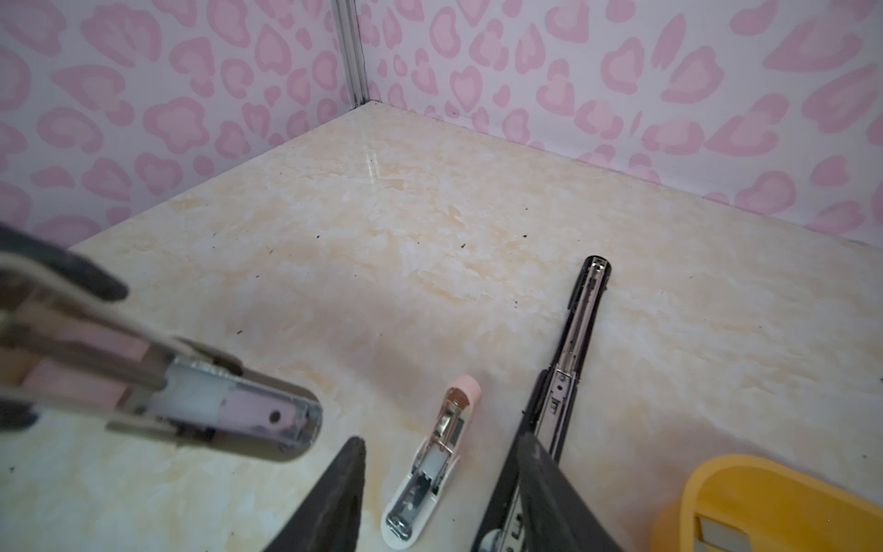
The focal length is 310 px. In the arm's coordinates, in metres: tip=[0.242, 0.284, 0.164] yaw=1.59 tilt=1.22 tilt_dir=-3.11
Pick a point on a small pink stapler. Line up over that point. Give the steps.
Small pink stapler: pixel (430, 467)
Where the gripper would land: (447, 527)
Gap right in the picture ~ -0.010 m
Gap up in the picture ~ 0.029 m
Picture right, in the arm's axes = (cos(yaw), sin(yaw)) = (cos(1.59), sin(1.59)) = (-0.019, 1.000)
Picture up, in the arm's axes = (-sin(yaw), cos(yaw)) = (-1.000, -0.019)
Move = gap right * picture right + gap up * picture up = -0.010 * (-0.019, 1.000) + 0.029 * (-1.000, -0.019) = (-0.029, -0.011) m
Target = tip + move = (0.242, 0.284) + (-0.029, -0.011) = (0.213, 0.273) m
Length of the move = sqrt((-0.029)**2 + (-0.011)**2) = 0.031 m
Lined up before moving (within 0.02 m)? 0.031 >= 0.02, so no
